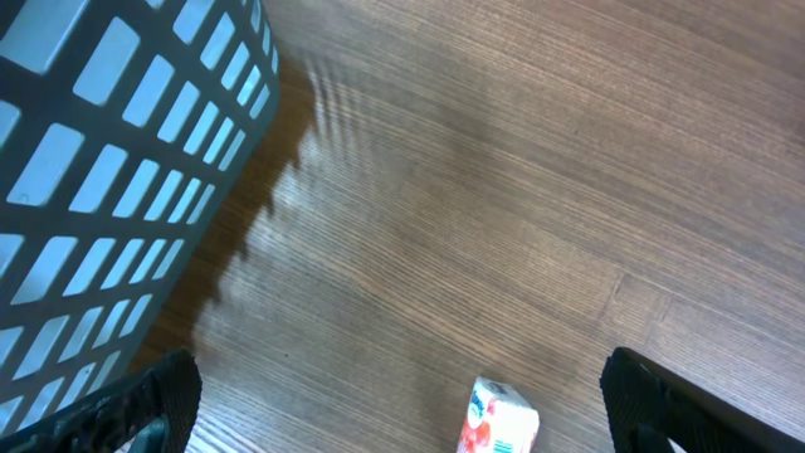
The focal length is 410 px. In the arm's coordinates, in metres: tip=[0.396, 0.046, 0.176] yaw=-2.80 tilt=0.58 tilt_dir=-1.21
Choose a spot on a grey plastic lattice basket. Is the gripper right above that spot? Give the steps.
Grey plastic lattice basket: pixel (141, 86)
Going straight down, the gripper lands at: (404, 311)
Gap right in the picture ≈ -0.092 m
Gap up in the picture ≈ 0.087 m
Picture right, in the arm's axes = (cos(yaw), sin(yaw)) = (cos(-2.80), sin(-2.80)) = (-0.942, -0.335)
Picture up, in the arm's axes = (-sin(yaw), cos(yaw)) = (0.335, -0.942)
Move = gap right × picture right + gap up × picture up = -0.092 × (-0.942, -0.335) + 0.087 × (0.335, -0.942) = (0.116, -0.051) m
Goal = tip + move = (0.396, 0.046) + (0.116, -0.051) = (0.512, -0.005) m
Length of the move = √(0.116² + (-0.051)²) = 0.127 m
Lined up (within 0.02 m)? 0.127 ≥ 0.02, so no
